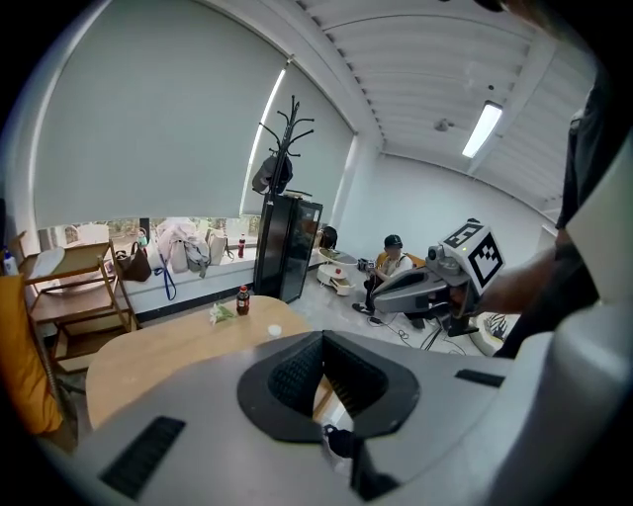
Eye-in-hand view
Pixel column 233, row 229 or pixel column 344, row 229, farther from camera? Pixel column 344, row 229.
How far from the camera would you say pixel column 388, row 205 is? Roughly 3.02 m.
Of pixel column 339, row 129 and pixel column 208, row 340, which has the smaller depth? Pixel column 208, row 340.
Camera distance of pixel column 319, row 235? Roughly 2.45 m.
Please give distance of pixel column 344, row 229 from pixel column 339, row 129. Roughly 1.76 m.
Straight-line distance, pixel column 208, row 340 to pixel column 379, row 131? Roughly 3.67 m.
